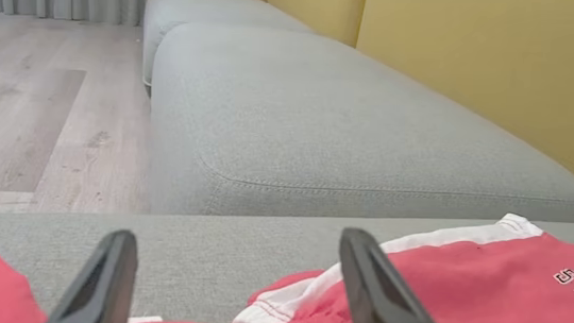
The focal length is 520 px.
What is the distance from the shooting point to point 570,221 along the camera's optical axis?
684mm

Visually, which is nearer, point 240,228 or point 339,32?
point 240,228

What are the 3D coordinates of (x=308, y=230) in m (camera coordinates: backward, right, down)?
(-0.395, 0.016, 0.053)

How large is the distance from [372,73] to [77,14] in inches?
110.44

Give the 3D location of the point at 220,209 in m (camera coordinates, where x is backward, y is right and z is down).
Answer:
(-0.561, -0.072, 0.053)

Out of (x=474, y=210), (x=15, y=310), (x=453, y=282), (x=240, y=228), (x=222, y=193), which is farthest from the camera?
(x=474, y=210)

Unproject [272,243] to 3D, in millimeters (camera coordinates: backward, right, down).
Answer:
(-361, -10, 58)

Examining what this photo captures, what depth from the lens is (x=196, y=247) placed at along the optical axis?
0.339 metres

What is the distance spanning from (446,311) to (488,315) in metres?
0.030

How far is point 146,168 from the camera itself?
133.7cm

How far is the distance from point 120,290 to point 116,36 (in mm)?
3141

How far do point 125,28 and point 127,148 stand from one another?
79.67 inches

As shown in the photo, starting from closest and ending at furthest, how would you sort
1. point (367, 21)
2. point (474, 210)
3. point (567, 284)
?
point (567, 284)
point (474, 210)
point (367, 21)

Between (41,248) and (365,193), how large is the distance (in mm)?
375

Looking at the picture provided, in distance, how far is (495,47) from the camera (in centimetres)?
102.4

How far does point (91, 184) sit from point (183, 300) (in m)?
1.019

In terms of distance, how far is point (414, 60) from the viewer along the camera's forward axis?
1.312 metres

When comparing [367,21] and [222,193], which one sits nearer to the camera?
[222,193]

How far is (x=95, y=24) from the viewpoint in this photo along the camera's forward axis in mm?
3230

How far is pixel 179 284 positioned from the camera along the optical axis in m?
0.288

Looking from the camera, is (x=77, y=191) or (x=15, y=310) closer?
(x=15, y=310)

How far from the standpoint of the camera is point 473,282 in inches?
11.03

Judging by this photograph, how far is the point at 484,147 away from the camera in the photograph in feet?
2.396
